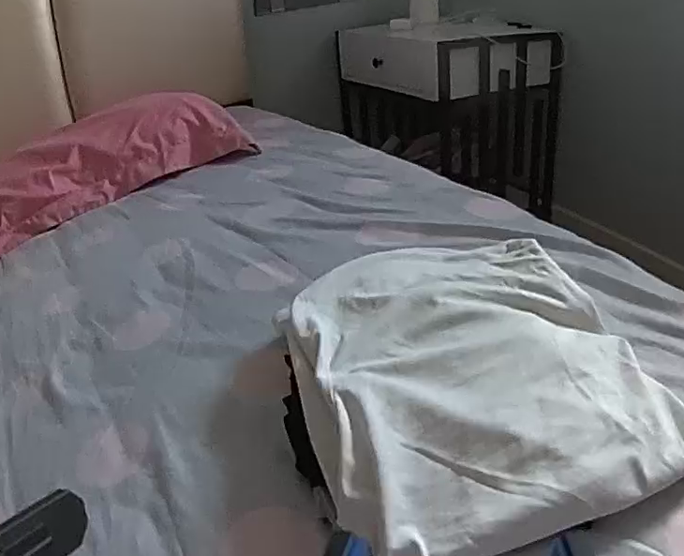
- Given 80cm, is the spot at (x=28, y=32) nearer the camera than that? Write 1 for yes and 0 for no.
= 0
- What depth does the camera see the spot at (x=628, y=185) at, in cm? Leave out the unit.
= 138.3
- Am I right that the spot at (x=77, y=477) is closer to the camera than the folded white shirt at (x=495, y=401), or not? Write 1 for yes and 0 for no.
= 0
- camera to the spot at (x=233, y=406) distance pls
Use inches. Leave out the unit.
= 19.5
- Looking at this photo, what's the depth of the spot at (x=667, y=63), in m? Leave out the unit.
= 1.148
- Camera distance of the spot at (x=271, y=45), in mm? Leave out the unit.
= 1534
